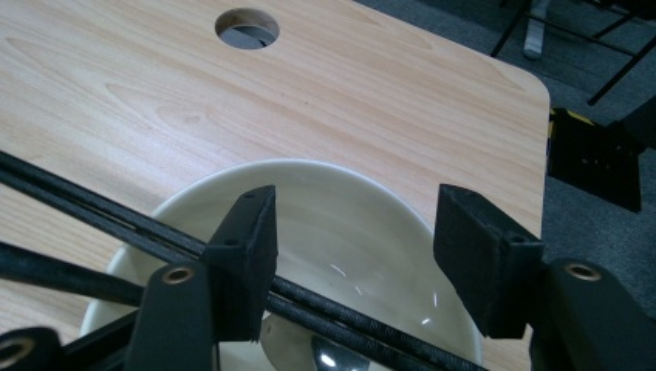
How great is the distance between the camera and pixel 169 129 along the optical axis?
21.0 centimetres

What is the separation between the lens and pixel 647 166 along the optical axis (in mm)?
1235

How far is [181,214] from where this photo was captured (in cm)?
11.9

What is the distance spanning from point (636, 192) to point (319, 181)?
1460mm

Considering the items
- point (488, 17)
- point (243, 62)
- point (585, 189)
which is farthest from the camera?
point (488, 17)

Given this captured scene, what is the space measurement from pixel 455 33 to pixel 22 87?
149.6 centimetres

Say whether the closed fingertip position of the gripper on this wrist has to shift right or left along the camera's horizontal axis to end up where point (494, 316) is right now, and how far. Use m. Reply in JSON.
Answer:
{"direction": "right", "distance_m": 0.028}

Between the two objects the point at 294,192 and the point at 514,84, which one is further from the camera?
the point at 514,84

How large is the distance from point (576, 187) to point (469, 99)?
3.712 feet

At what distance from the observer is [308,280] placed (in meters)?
0.16

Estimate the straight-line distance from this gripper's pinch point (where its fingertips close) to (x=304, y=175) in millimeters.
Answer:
31

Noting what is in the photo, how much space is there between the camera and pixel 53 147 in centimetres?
19.3

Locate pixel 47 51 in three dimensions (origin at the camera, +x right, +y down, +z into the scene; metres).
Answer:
(-0.187, -0.089, 0.223)

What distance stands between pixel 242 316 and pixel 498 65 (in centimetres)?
31.0

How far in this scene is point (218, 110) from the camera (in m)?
0.22

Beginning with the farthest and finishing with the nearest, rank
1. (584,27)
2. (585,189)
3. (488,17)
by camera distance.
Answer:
1. (584,27)
2. (488,17)
3. (585,189)

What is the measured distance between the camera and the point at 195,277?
63 millimetres

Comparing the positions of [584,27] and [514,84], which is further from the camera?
[584,27]

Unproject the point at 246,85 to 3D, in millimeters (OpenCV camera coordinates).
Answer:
(-57, -70, 237)

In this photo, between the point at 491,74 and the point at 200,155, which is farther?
the point at 491,74

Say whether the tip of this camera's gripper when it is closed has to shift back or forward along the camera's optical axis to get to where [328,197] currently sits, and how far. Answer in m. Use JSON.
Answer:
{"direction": "forward", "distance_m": 0.029}

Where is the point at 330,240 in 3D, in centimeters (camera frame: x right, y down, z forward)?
(0.1, 2.6, 15.6)

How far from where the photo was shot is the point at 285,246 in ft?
0.52

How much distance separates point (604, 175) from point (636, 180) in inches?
4.79

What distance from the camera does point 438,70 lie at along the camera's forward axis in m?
0.28

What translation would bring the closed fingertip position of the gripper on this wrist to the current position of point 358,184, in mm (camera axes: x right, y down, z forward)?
(3, -7, 22)

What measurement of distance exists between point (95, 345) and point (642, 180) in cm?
163.4
